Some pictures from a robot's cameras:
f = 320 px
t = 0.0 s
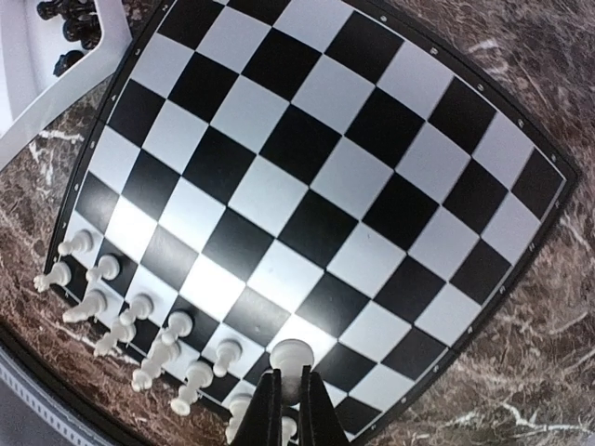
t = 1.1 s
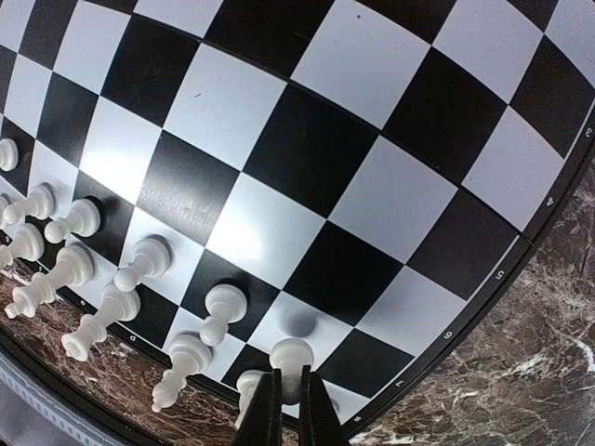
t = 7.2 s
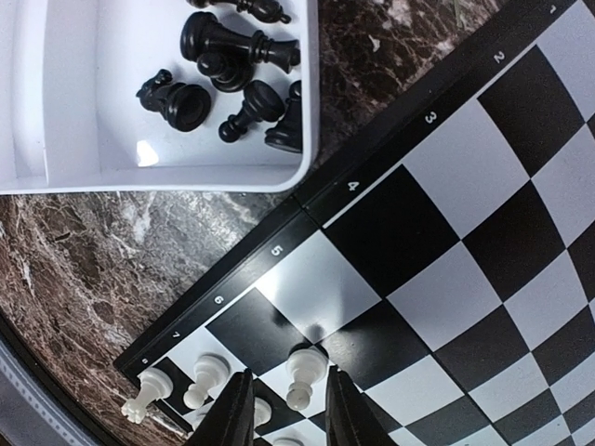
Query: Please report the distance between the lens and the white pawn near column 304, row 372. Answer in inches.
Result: 4.4
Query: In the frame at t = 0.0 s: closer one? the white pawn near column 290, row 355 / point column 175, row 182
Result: white pawn near column 290, row 355
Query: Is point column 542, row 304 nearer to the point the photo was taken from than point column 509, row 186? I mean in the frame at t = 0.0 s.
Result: No.
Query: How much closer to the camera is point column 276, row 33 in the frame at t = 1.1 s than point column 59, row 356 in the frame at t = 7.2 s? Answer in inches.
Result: 4.1
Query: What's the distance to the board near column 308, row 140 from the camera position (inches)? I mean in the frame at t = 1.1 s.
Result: 3.7
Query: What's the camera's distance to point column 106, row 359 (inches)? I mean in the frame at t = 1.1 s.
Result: 6.7
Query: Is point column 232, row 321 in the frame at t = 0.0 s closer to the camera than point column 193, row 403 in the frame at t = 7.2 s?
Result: No.
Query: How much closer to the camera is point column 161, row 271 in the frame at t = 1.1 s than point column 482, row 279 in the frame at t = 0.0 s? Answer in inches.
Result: 1.9
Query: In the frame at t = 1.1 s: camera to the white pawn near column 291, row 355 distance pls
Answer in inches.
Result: 4.3
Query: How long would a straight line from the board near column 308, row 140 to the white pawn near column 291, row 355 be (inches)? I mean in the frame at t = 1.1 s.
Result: 2.9
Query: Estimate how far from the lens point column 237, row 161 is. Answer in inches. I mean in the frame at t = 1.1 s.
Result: 3.9
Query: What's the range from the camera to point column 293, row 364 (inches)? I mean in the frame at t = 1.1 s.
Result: 4.2
